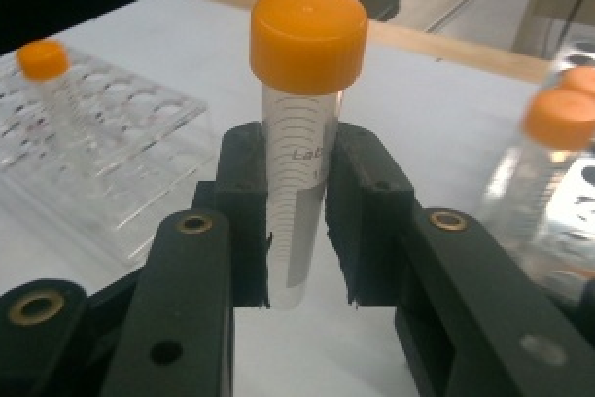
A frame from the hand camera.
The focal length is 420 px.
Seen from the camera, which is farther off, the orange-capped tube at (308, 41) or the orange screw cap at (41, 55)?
orange screw cap
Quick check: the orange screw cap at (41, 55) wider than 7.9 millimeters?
yes
